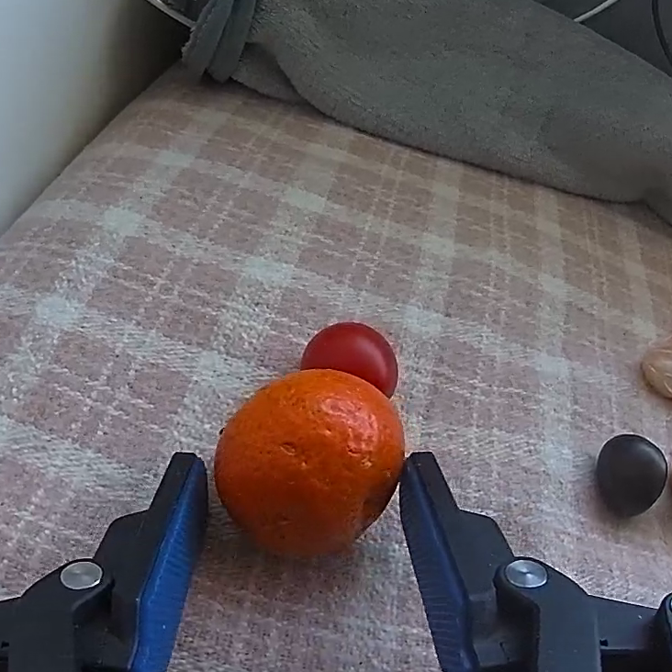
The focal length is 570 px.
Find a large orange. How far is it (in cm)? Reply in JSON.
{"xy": [308, 461], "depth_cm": 10.1}
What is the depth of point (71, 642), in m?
0.06
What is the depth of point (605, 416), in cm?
16.8
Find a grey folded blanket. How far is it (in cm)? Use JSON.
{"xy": [499, 61], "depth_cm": 23.4}
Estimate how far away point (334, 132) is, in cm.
23.4
